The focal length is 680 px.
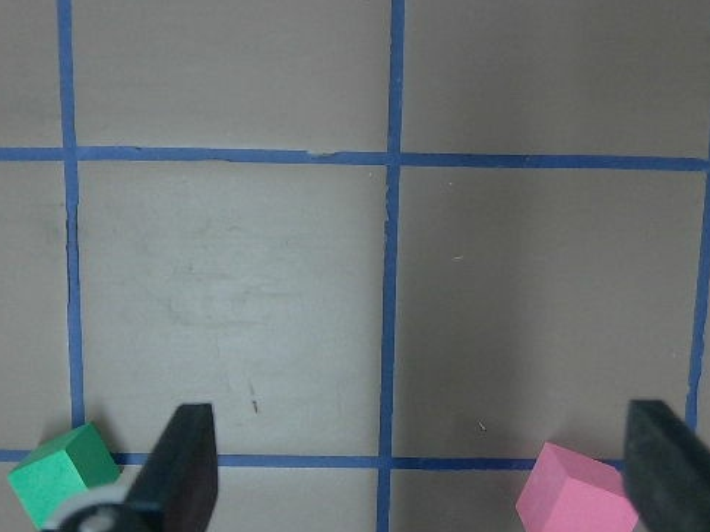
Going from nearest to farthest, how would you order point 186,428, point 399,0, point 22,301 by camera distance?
point 186,428 → point 399,0 → point 22,301

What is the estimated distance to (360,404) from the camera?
1.745 feet

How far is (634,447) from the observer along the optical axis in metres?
0.138

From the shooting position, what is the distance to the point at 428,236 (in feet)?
1.677

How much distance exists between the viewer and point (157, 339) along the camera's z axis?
52.6cm

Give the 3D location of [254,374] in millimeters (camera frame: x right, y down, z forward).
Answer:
(-77, 84, 529)

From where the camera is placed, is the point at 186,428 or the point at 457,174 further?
the point at 457,174

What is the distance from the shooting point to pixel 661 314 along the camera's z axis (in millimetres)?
518

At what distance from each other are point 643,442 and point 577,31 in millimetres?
422

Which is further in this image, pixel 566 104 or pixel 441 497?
pixel 441 497

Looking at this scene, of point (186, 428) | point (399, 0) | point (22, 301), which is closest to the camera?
point (186, 428)

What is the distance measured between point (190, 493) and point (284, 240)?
0.392 meters

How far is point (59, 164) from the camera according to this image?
506 mm

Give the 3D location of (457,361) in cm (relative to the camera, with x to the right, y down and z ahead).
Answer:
(7.9, 7.4, 52.6)

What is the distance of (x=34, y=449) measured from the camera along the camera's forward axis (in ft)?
1.771

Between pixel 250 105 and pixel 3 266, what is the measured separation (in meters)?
0.222

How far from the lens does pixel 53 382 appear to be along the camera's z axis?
532 millimetres

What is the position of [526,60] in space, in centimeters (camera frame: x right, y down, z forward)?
(12.5, -14.9, 49.1)

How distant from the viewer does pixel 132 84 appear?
49.6cm

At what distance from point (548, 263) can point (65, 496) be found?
0.389 meters

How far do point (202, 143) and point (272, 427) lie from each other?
0.731ft

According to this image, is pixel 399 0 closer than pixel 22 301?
Yes

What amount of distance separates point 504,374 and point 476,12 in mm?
271
